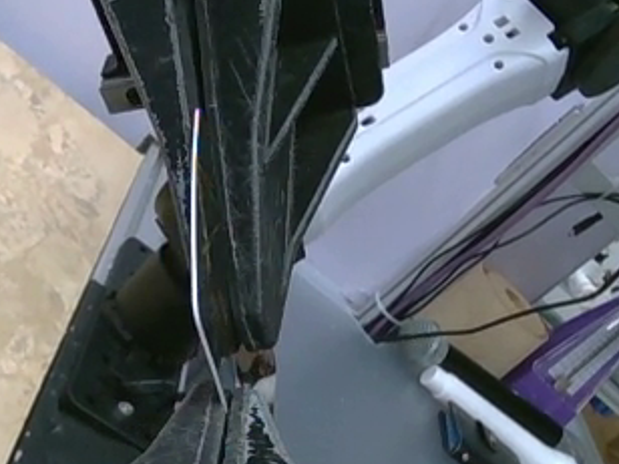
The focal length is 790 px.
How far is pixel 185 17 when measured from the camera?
15.8 centimetres

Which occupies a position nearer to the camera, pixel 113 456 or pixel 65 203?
pixel 113 456

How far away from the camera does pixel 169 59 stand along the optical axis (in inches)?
6.16

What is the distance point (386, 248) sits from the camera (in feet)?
2.72

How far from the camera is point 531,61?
0.48 m

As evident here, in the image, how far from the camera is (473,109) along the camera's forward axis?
1.573 ft

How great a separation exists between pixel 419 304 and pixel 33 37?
46.3 cm

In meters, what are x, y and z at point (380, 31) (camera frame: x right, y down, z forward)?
(0.018, -0.050, 0.200)

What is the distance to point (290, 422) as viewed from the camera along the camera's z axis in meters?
0.59

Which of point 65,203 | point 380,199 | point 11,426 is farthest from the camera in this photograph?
point 380,199

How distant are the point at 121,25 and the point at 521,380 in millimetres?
837

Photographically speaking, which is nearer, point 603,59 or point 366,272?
point 603,59

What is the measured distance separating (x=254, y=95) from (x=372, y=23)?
0.06m

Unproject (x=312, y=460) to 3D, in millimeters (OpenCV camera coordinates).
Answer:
(2, 170, 572)

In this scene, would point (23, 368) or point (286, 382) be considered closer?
point (23, 368)

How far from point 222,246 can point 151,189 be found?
563 millimetres

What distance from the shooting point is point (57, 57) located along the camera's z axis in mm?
720

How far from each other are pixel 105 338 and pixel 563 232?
553mm

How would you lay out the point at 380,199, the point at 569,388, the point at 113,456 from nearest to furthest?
the point at 113,456 < the point at 380,199 < the point at 569,388

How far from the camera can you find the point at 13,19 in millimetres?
704

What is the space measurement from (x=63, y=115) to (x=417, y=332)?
41.5 cm

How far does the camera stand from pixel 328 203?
464 mm

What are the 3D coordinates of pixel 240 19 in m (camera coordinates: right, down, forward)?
(-0.014, -0.041, 0.155)
